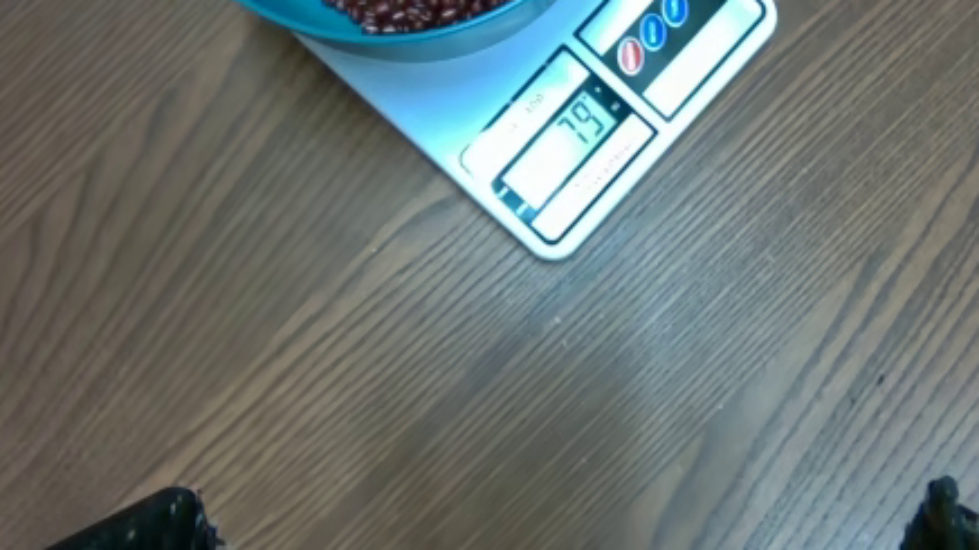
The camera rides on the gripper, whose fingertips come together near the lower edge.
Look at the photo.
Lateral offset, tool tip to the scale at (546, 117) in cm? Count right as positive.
-0.9
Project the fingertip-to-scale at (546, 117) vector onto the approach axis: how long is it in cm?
23.8
